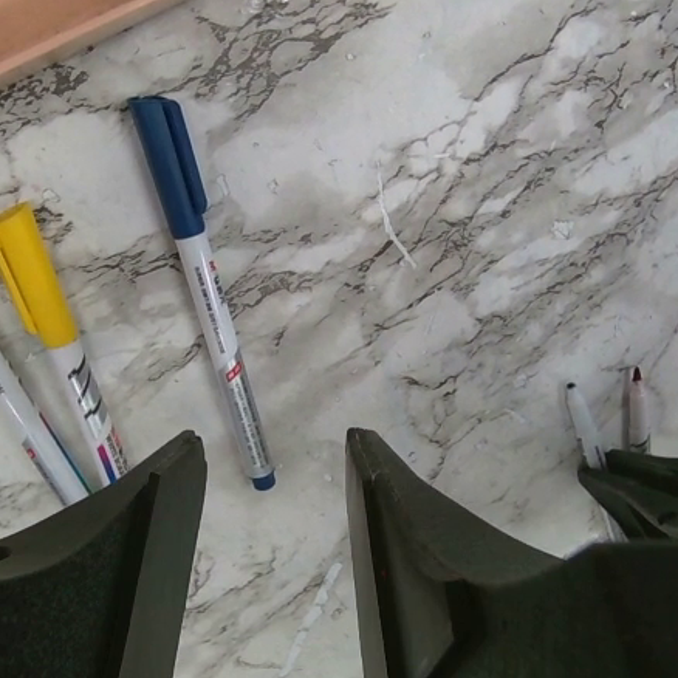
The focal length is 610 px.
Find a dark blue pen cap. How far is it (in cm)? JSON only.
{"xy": [161, 126], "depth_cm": 17.2}
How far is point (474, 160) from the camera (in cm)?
22.7
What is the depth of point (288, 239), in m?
0.210
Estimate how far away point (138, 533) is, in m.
0.088
